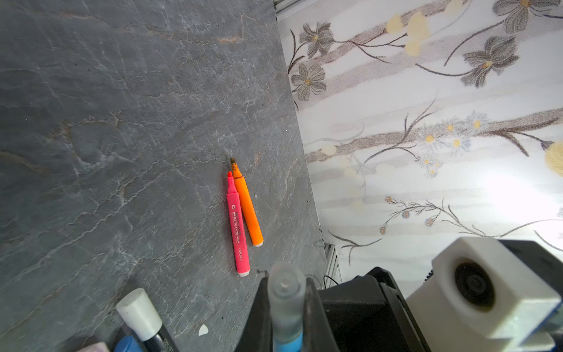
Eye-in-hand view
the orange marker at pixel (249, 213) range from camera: 26 centimeters
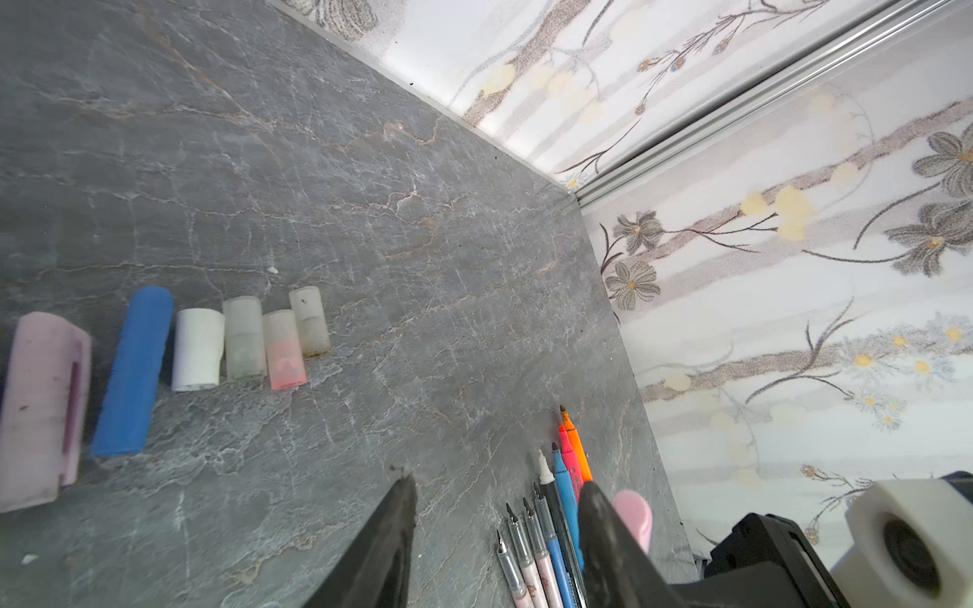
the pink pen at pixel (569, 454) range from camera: 35 centimeters
